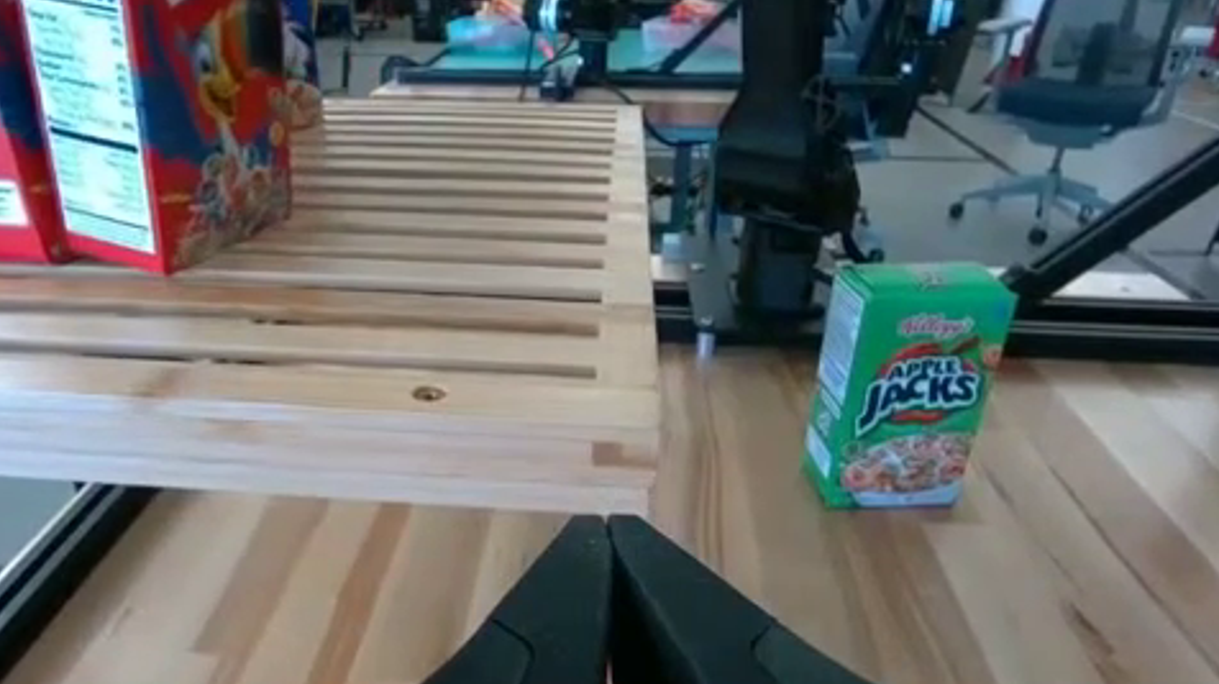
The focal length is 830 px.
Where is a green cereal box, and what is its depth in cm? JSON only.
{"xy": [918, 326], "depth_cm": 39.1}
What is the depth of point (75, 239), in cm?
27.2
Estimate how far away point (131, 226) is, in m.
0.261
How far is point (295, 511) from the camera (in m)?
0.439
